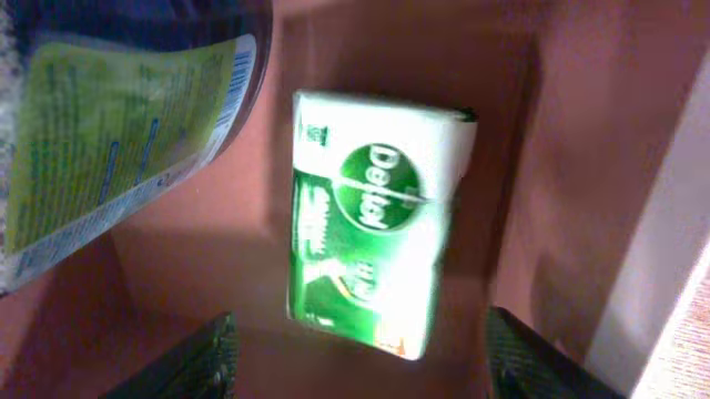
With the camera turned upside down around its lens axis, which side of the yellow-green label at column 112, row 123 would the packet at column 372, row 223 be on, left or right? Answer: Left.
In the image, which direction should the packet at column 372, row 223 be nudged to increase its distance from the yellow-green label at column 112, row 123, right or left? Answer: Right.
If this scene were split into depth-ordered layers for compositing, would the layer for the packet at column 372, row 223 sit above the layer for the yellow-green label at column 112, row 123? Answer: No.
